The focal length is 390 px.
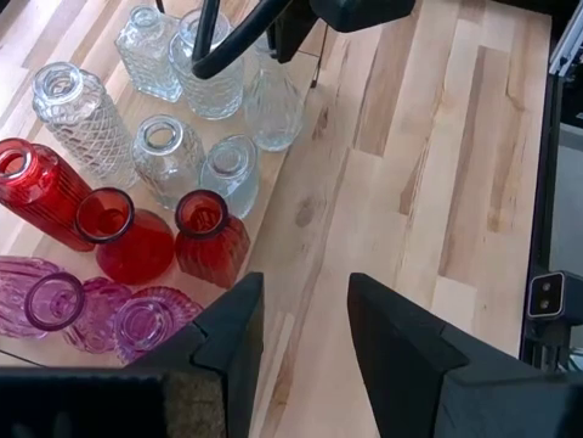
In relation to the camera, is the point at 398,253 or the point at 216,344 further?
the point at 398,253

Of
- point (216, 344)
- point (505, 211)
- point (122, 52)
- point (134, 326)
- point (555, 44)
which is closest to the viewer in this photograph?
point (216, 344)

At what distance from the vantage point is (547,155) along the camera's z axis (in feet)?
1.62

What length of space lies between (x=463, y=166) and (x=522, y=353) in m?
0.22

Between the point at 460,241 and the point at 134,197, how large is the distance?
0.35 meters

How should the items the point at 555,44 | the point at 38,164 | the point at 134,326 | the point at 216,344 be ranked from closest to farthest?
the point at 216,344
the point at 134,326
the point at 38,164
the point at 555,44

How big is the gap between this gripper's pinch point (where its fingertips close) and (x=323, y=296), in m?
0.31

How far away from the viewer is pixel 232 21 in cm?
53.5

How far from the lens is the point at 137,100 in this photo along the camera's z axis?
0.43 meters

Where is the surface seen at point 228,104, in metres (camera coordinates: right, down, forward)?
(-0.065, -0.119, 0.407)

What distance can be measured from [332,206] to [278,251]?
0.265 feet

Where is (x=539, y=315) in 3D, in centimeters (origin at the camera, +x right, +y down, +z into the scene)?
(24.4, 9.5, 39.3)

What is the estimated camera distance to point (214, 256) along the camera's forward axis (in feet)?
1.00

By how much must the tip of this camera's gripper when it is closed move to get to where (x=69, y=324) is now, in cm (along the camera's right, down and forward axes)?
(-14.5, 4.6, 13.0)

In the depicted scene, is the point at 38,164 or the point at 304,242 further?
the point at 304,242

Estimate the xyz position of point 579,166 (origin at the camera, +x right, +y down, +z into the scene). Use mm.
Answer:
(1094, -200, 1525)

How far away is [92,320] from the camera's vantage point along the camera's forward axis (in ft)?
0.89

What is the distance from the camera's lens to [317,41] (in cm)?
53.2

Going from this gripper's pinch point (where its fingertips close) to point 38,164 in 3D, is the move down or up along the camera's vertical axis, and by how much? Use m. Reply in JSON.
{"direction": "up", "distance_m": 0.057}

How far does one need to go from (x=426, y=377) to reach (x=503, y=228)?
17.60 inches

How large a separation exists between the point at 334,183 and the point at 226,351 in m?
0.41

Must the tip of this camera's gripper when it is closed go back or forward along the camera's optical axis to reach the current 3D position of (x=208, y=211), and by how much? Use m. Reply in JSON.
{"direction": "forward", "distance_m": 0.167}

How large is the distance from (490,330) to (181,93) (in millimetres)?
415

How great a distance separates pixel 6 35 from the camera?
502 millimetres

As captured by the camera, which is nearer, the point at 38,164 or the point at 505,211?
the point at 38,164

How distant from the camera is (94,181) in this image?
14.51 inches

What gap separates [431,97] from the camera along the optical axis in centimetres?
51.3
